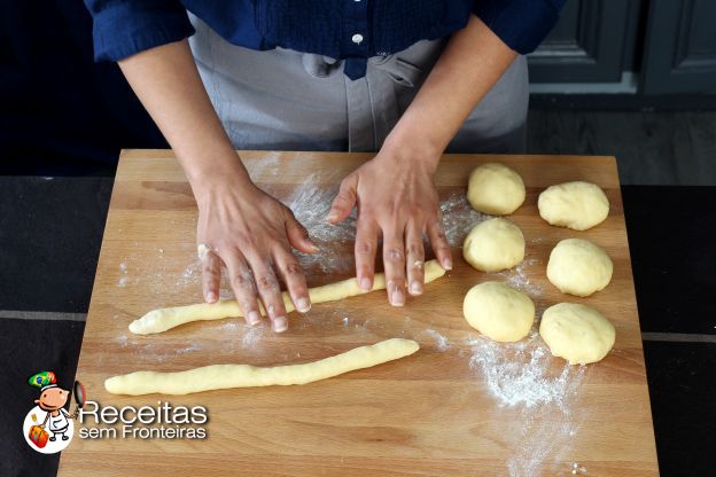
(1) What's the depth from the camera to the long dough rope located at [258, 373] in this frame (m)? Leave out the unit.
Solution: 1.189
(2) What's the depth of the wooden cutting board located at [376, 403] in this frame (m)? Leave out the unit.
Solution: 1.181
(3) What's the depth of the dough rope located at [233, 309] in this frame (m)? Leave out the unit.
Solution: 1.247
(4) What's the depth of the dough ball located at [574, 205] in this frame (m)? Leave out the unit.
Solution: 1.302
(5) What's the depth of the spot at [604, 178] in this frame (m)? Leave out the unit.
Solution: 1.370
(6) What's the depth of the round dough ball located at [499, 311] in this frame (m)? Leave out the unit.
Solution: 1.205
